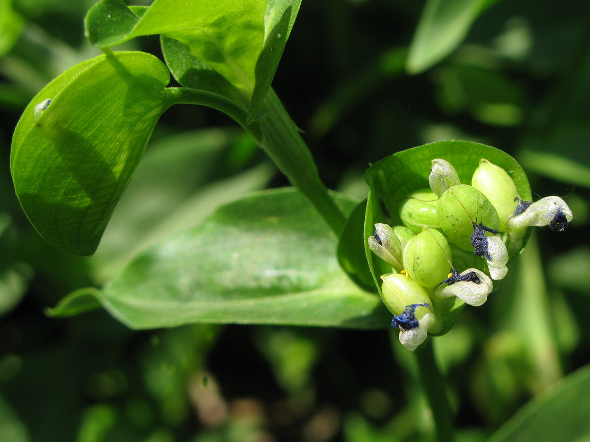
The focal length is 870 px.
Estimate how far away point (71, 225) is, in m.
0.079
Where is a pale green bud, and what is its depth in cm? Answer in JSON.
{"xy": [409, 297], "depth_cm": 7.7}
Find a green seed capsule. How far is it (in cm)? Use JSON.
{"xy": [497, 189], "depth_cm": 8.1}
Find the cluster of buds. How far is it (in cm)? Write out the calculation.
Position in the image: (458, 233)
Endpoints: (387, 305), (515, 187)
Apparent size = sqrt((515 - 387)^2 + (305 - 187)^2) = 174 px
Physical size ≈ 1.6 cm
Distance = focal length * physical size / apparent size = 870 * 1.6 / 174 = 8.0 cm
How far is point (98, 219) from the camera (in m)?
0.080
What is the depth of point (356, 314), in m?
0.095
